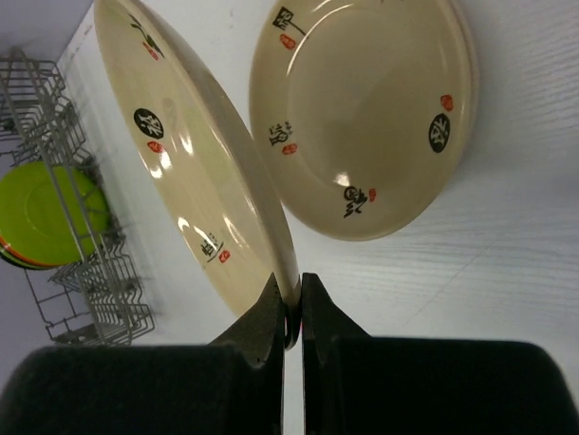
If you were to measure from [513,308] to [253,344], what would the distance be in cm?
17.6

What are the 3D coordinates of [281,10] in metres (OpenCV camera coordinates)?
(-0.005, -0.125, 0.227)

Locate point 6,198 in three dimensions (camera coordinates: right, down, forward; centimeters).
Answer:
(-37.4, -2.4, 49.5)

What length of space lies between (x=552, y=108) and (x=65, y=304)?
39.22 inches

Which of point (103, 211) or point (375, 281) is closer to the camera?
point (375, 281)

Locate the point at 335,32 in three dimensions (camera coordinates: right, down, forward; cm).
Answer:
(2.7, -10.8, 21.8)

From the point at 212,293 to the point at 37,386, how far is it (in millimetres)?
413

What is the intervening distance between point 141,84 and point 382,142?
0.130m

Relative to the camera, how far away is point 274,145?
0.267m

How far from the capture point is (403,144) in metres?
0.205

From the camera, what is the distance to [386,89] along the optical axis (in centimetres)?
20.6

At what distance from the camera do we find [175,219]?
0.208 m

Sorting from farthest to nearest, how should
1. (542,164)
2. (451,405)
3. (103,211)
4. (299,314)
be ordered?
(103,211)
(542,164)
(299,314)
(451,405)

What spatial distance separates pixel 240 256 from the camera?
184 mm

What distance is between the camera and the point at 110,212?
1.943 feet

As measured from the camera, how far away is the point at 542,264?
18.1cm

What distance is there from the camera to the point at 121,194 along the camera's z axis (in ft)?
1.800

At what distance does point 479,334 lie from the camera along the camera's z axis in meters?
0.214

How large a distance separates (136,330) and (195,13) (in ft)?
1.743

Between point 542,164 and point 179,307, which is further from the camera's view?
point 179,307

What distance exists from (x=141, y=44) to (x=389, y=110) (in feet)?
0.422

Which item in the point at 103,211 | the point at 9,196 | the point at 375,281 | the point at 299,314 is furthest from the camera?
the point at 103,211

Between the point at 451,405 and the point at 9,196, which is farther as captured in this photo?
the point at 9,196
